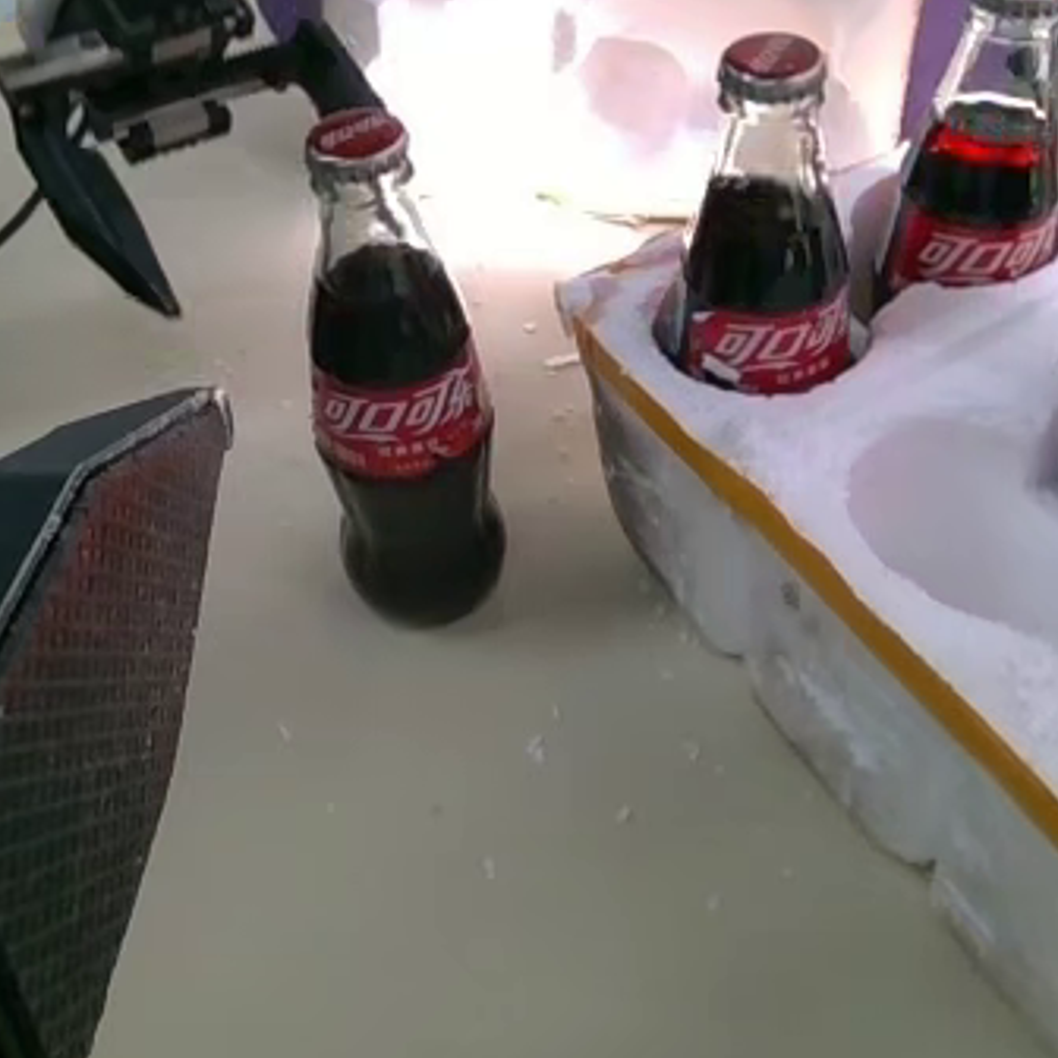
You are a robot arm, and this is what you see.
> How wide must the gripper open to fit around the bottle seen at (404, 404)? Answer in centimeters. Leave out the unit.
4.7
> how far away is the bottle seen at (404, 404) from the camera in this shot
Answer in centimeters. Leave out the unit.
35.5
